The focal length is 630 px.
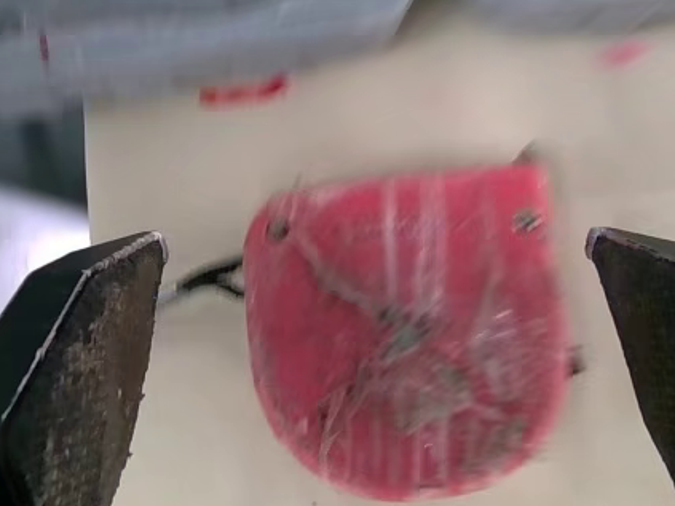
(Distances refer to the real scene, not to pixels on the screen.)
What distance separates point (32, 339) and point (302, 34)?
0.074 metres

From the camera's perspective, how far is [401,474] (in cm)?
9.2

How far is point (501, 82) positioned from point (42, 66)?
86 mm

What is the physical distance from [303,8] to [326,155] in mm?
28

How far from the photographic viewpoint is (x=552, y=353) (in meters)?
0.098

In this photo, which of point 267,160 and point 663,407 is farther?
point 267,160

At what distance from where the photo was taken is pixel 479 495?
107 mm

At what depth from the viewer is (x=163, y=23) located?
0.368 ft

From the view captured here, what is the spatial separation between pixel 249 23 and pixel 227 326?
0.056 metres

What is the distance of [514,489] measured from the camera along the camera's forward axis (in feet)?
0.351

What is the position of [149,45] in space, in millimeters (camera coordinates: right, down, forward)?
(-35, -38, 112)

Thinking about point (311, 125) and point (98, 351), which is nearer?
point (98, 351)

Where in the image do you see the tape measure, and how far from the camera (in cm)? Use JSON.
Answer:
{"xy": [415, 328], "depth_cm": 10.0}

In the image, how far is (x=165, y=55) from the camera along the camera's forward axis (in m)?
0.111

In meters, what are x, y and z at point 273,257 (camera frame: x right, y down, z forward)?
(-0.010, 0.001, 0.101)

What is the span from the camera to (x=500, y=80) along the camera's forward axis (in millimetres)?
119

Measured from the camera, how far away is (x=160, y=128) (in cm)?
11.7

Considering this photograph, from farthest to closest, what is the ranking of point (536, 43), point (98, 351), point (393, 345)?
1. point (536, 43)
2. point (393, 345)
3. point (98, 351)
